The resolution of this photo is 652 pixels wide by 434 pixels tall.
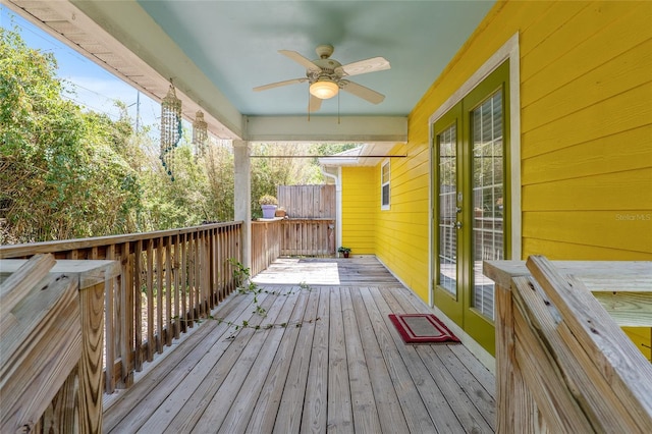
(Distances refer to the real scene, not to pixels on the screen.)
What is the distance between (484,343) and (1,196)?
21.0 feet

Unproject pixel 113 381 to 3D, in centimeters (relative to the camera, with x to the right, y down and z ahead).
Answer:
(-126, 97, 177)

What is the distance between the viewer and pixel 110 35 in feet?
6.23

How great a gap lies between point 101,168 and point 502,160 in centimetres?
673

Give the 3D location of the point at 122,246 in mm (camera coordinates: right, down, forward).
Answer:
(-1316, 188, 1934)

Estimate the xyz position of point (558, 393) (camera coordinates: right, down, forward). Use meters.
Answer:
(0.46, 0.35, 0.58)

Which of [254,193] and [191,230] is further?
[254,193]

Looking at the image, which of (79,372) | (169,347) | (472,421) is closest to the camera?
(79,372)

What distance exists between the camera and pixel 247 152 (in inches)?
185

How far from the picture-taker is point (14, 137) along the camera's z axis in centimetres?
441

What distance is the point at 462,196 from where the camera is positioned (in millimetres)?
2730

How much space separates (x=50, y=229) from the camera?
5074 millimetres

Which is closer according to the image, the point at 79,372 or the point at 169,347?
the point at 79,372

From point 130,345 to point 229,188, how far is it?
26.6ft

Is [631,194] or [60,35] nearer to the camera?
[631,194]

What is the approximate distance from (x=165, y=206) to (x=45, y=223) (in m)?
3.92

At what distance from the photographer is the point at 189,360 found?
7.41ft

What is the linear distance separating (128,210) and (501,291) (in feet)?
25.1

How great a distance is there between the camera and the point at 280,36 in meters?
2.48

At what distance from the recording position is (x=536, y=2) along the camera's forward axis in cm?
175

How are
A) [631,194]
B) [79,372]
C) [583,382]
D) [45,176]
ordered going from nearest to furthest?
[583,382] < [79,372] < [631,194] < [45,176]

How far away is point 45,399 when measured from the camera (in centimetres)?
60

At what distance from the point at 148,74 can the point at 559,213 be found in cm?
304
